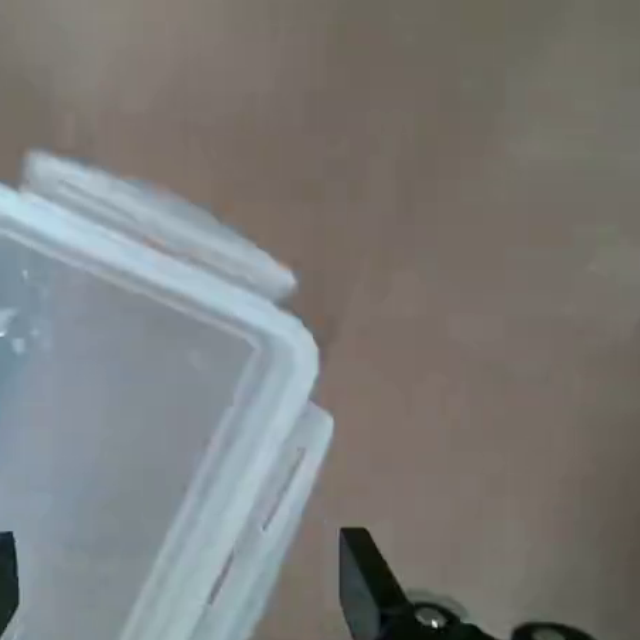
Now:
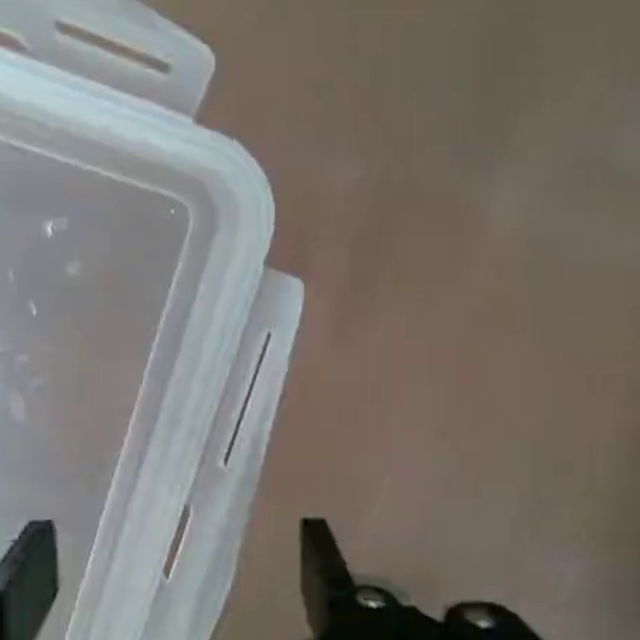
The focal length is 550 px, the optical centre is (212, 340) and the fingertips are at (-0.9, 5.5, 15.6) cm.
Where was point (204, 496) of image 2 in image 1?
[247, 546]
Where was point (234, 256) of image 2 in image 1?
[284, 391]
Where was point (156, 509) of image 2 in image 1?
[204, 554]
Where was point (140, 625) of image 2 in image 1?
[185, 639]
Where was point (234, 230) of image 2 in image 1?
[287, 374]
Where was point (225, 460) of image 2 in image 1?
[265, 526]
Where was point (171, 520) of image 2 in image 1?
[217, 562]
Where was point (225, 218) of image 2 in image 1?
[281, 365]
